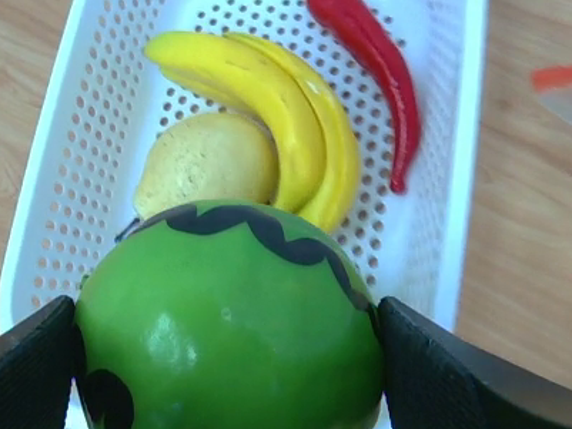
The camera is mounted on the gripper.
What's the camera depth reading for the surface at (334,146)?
319 mm
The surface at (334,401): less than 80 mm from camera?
no
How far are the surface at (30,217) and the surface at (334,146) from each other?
178 mm
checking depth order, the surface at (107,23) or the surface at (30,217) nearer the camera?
the surface at (30,217)
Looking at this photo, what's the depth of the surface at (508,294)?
343 mm
